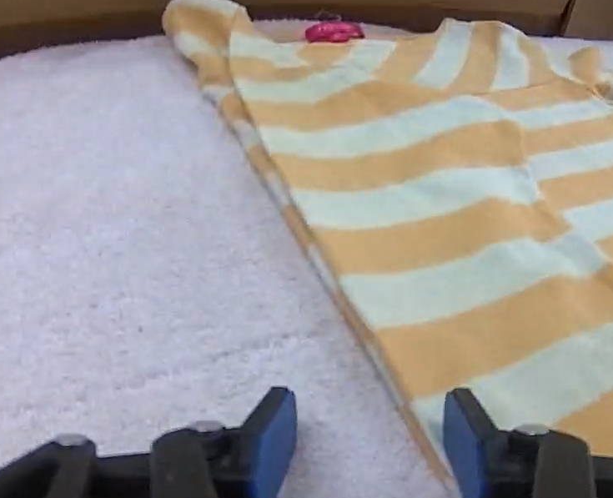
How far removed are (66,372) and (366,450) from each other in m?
0.094

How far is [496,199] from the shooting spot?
25.6 centimetres

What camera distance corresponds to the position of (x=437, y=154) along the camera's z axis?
0.281m

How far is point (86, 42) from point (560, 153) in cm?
31.0

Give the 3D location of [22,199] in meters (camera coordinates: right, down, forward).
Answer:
(-0.122, -0.021, 0.248)

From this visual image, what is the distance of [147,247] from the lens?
0.758 feet

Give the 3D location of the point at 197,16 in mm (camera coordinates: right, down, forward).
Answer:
(-71, -145, 371)

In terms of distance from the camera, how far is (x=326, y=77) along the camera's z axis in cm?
33.6

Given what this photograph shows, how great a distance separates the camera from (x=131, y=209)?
0.815 ft

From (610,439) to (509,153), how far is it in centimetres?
16.3

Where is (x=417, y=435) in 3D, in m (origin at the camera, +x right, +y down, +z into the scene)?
(0.031, 0.053, 0.170)

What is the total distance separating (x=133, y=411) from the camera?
17.3cm

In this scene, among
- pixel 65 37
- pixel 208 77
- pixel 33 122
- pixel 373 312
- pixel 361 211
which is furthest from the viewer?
pixel 65 37

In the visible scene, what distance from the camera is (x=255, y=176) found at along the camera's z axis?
274mm

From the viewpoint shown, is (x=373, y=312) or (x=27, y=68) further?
(x=27, y=68)

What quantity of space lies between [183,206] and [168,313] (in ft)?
0.203

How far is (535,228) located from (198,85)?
0.204 m

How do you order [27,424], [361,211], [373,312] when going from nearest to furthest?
[27,424] < [373,312] < [361,211]

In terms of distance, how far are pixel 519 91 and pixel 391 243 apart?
0.694 feet

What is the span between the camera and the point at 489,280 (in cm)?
21.8

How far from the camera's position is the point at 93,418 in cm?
16.9

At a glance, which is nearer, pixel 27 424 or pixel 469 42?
pixel 27 424

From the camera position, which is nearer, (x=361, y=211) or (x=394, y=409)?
(x=394, y=409)
